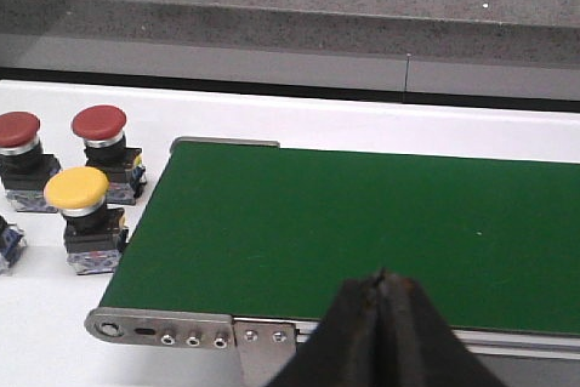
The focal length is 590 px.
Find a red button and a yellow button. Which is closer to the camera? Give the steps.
Red button: pixel (100, 123), depth ~ 44.1 cm
Yellow button: pixel (80, 187), depth ~ 38.9 cm
Depths: 38.9 < 44.1
Closer: yellow button
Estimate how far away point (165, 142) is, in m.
0.545
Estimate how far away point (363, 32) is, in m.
0.555
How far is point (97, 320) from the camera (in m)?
0.327
